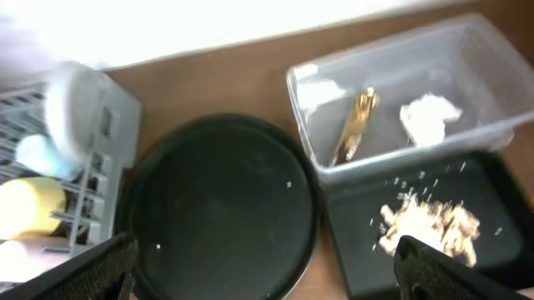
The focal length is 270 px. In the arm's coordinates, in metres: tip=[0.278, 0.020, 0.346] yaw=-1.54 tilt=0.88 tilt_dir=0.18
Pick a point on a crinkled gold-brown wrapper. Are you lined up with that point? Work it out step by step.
Crinkled gold-brown wrapper: at (355, 125)
Where the gripper would land if lowered vertically: (305, 269)
Gap right in the image ≈ 0.097 m
Gap up in the image ≈ 0.226 m
Image right, in the arm's axes = (cos(yaw), sin(yaw)) = (cos(-1.54), sin(-1.54)) = (0.031, -1.000)
Image up, in the arm's axes = (-sin(yaw), cos(yaw)) = (1.000, 0.031)
Move = gap right * image right + gap up * image up = 0.097 * (0.031, -1.000) + 0.226 * (1.000, 0.031) = (0.229, -0.090) m
Target = tip + move = (0.278, 0.020) + (0.229, -0.090) = (0.507, -0.070) m
Distance to move = sqrt(0.229^2 + (-0.090)^2) = 0.246 m
Lined up (within 0.02 m)? 0.246 >= 0.02, so no
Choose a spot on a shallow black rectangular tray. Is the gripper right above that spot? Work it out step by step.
Shallow black rectangular tray: at (359, 258)
Where the gripper would land if lowered vertically: (305, 269)
Gap right in the image ≈ 0.080 m
Gap up in the image ≈ 0.015 m
Image right, in the arm's axes = (cos(yaw), sin(yaw)) = (cos(-1.54), sin(-1.54)) = (0.031, -1.000)
Image up, in the arm's axes = (-sin(yaw), cos(yaw)) = (1.000, 0.031)
Move = gap right * image right + gap up * image up = 0.080 * (0.031, -1.000) + 0.015 * (1.000, 0.031) = (0.017, -0.080) m
Target = tip + move = (0.278, 0.020) + (0.017, -0.080) = (0.295, -0.060) m
Distance to move = sqrt(0.017^2 + (-0.080)^2) = 0.082 m
Lined up (within 0.02 m)? 0.082 >= 0.02, so no
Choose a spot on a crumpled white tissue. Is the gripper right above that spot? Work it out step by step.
Crumpled white tissue: at (430, 117)
Where the gripper would land if lowered vertically: (305, 269)
Gap right in the image ≈ 0.208 m
Gap up in the image ≈ 0.218 m
Image right, in the arm's axes = (cos(yaw), sin(yaw)) = (cos(-1.54), sin(-1.54)) = (0.031, -1.000)
Image up, in the arm's axes = (-sin(yaw), cos(yaw)) = (1.000, 0.031)
Move = gap right * image right + gap up * image up = 0.208 * (0.031, -1.000) + 0.218 * (1.000, 0.031) = (0.224, -0.201) m
Target = tip + move = (0.278, 0.020) + (0.224, -0.201) = (0.502, -0.181) m
Distance to move = sqrt(0.224^2 + (-0.201)^2) = 0.301 m
Lined up (within 0.02 m)? 0.301 >= 0.02, so no
